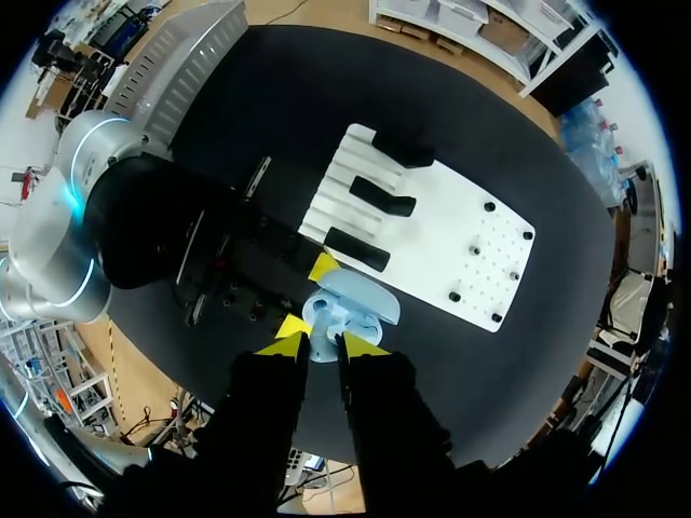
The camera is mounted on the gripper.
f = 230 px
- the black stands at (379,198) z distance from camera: 22.8 cm
